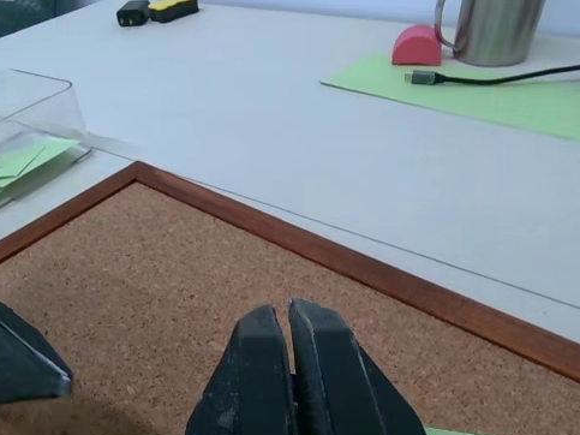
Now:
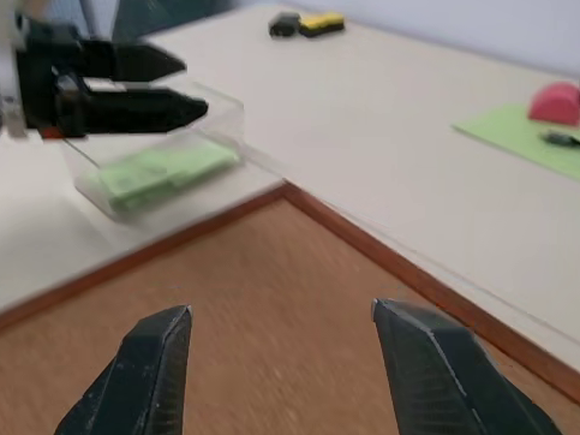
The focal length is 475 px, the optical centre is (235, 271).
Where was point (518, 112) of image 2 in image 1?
[382, 59]
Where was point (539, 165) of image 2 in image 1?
[411, 105]
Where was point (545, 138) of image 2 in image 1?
[412, 80]
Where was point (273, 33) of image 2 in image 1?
[122, 22]
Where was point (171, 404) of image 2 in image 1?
on the gripper
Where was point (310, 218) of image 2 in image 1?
[167, 196]
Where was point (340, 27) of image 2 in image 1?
[194, 8]
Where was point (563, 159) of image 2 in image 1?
[433, 96]
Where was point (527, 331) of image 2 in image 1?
[430, 275]
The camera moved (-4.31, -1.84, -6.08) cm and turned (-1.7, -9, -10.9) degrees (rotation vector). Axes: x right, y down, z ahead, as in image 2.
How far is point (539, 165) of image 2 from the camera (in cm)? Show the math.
In image 1: (411, 105)
Lens distortion: too large to triangulate
Estimated depth ≈ 42.2 cm
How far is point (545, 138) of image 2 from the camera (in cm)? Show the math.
In image 1: (412, 80)
Lens distortion: too large to triangulate
Estimated depth ≈ 44.7 cm
